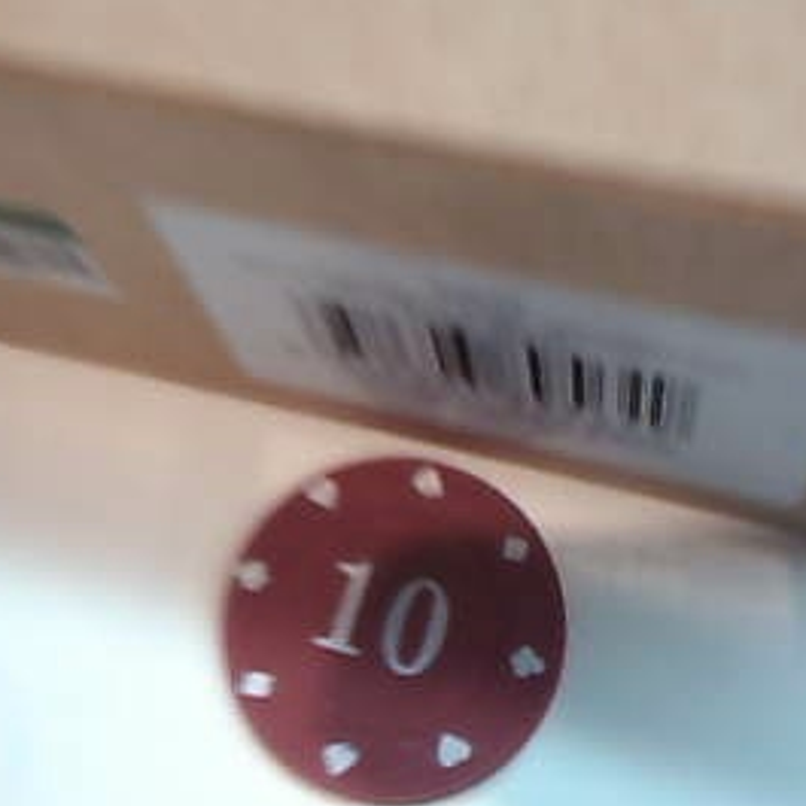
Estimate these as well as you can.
Which one's further back, the maroon chip located at <393, 594> or the rectangular box located at <655, 92>?
a. the rectangular box b. the maroon chip
Answer:
b. the maroon chip
Determine the physical width of the maroon chip located at <393, 594>.
a. 6.0 centimetres b. 2.4 centimetres c. 1.5 centimetres d. 3.8 centimetres
Answer:
d. 3.8 centimetres
If you stretched a string from the rectangular box located at <655, 92> straight to the maroon chip located at <393, 594>, how long would it be?
a. 12.4 centimetres b. 7.5 centimetres
Answer:
b. 7.5 centimetres
